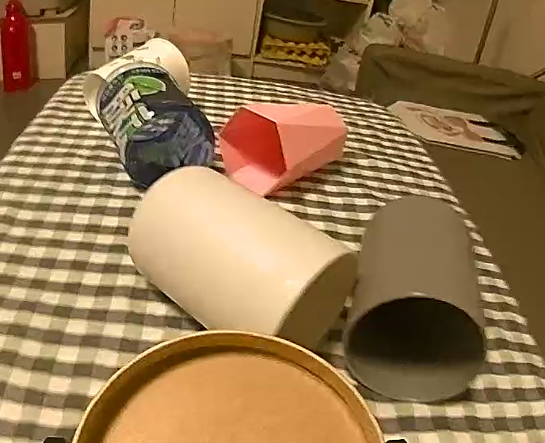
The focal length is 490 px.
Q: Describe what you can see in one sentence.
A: A table with a checked cloth holds a cream cylinder, a grey cup, a pink faceted container, a dark blue bottle-like item, a white cup and a round tan container, with a sofa and shelves behind.
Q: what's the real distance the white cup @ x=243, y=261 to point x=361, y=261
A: 0.077 m.
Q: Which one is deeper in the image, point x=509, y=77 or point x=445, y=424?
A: Point x=509, y=77.
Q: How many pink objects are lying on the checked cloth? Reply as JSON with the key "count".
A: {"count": 1}
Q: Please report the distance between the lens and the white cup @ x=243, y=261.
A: 0.207 m.
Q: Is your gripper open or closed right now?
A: Open, fingertips wide apart
